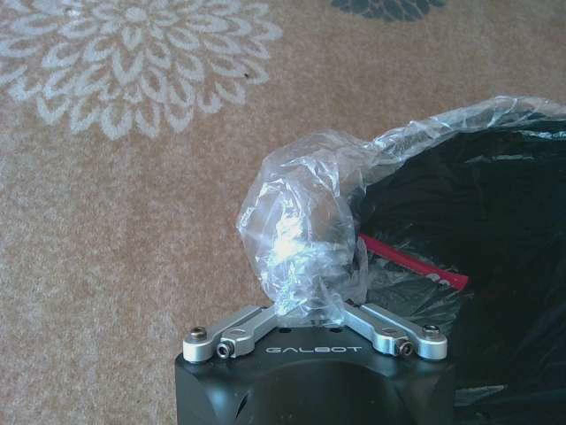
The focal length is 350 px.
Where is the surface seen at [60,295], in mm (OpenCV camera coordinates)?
(-254, 89, 394)

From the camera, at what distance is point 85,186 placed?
43.9 cm

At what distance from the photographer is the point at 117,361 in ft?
1.252

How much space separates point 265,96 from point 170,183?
0.199 m

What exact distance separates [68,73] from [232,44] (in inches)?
9.54

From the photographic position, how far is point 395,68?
597 mm

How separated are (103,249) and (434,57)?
622mm

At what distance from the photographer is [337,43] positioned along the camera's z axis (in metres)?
0.593

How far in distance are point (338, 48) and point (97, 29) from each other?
0.379 m

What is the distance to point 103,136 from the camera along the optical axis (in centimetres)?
46.5

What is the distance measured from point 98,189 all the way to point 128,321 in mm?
172

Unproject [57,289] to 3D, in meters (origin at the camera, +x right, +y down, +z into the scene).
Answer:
(-0.258, 0.083, 0.395)

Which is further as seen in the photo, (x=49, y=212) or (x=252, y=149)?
(x=252, y=149)

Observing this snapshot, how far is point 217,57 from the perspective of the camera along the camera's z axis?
0.540 metres

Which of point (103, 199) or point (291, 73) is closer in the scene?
point (103, 199)

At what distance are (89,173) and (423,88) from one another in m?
0.535

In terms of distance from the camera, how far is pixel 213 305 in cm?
41.9

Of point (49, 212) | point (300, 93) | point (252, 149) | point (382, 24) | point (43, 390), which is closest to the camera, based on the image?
point (43, 390)

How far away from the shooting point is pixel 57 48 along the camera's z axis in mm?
497

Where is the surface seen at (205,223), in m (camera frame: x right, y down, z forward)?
(-0.101, 0.008, 0.450)

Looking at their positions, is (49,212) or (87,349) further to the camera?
(49,212)

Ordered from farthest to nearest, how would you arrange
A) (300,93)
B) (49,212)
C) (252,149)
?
1. (300,93)
2. (252,149)
3. (49,212)

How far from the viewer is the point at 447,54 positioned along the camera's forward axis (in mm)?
629
